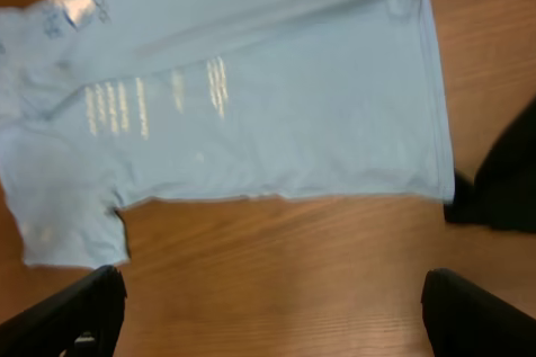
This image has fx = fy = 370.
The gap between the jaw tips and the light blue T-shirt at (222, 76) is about 39.7 cm.
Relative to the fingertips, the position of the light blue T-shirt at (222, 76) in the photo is higher.
